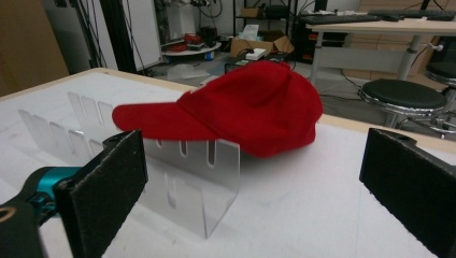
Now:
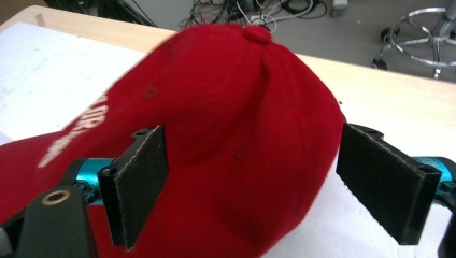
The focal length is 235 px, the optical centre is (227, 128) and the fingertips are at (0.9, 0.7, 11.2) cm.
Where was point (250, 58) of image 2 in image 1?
[283, 70]
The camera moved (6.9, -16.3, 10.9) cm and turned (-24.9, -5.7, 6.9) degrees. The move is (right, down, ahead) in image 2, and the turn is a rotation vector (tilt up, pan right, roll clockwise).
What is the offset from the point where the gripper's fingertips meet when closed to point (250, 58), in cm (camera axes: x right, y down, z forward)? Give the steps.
Match in image 1: (283, 70)
Lens distortion: small
With the camera's turn undone = (283, 70) rotated by (24.9, 5.7, -6.9) degrees = (310, -76)
Disparity in y = -76 - 58 = -134 px
Pixels from centre = -76 - 128 = -204 px
Depth = (focal length * move down - pixels from centre * move ahead) / disparity = (235 * (-16.3) - (-204) * 10.9) / (-134) = (-3830.5 - (-2223.6)) / (-134) = -1606.9 / (-134) = 12.0 cm
Right of the camera = (x - centre x) * depth / focal length = (250 - 227) * 12.0 / 235 = 1.2 cm
Down from the camera = (y - centre y) * depth / focal length = (58 - 128) * 12.0 / 235 = -3.6 cm
Offset = (right, down, depth) - fingertips = (1.2, -3.6, 12.0) - (0.9, 0.7, 11.2) = (0.3, -4.3, 0.8) cm
Between the fingers? no
